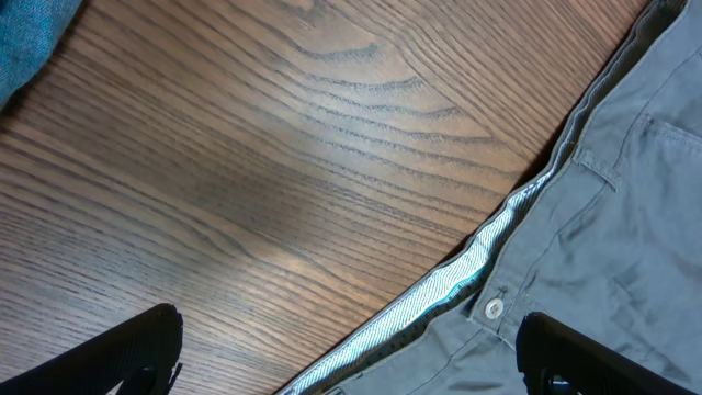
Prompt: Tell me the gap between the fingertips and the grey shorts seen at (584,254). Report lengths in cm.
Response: 25.1 cm

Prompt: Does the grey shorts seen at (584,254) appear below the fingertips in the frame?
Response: no

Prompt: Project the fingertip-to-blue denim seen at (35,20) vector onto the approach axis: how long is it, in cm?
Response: 7.5 cm

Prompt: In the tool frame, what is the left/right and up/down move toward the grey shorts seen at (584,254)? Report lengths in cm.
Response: 17.9 cm to the right, 8.5 cm down

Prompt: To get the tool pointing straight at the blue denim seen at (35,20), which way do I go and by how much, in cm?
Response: 11.6 cm to the left, 7.4 cm up

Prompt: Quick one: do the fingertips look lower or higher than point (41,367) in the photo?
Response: higher

